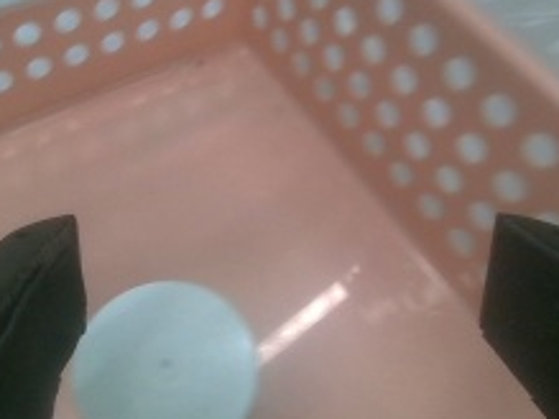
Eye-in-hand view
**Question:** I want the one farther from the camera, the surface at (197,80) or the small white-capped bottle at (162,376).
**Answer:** The surface at (197,80), it's more distant.

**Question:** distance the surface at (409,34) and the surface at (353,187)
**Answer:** Best guess: 6.5 centimetres.

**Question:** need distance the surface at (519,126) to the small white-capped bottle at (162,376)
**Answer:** Around 10.9 centimetres.

